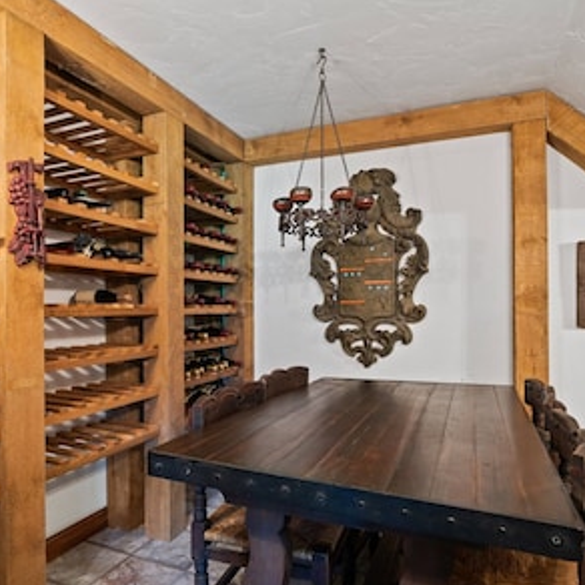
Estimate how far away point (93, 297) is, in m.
2.422
